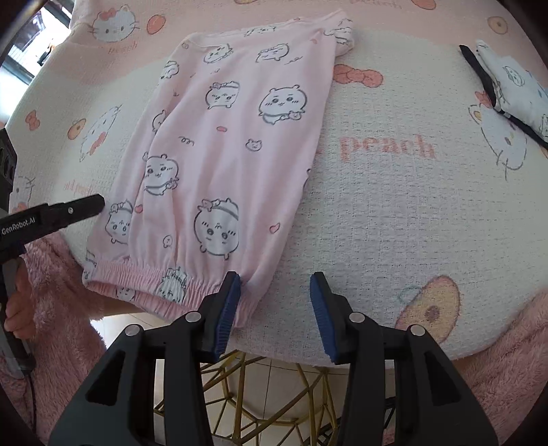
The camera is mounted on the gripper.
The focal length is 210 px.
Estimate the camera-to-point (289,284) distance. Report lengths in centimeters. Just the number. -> 13.4
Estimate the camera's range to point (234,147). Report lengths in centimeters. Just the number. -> 16.2
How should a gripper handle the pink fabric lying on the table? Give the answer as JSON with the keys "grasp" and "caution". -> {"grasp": "pinch a loose edge or fold between the fingers", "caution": "lift slowly so it does not snag or drag the table cover"}
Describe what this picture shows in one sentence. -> Two black robot grippers are at a table with a printed cover, where a pink cloth with cartoon animals hangs partly over the near edge.
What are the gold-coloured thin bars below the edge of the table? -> a metal wire frame
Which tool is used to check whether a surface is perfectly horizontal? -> a spirit level
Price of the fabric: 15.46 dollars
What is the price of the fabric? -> 15.46 dollars
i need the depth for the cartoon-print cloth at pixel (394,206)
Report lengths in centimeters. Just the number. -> 12.8
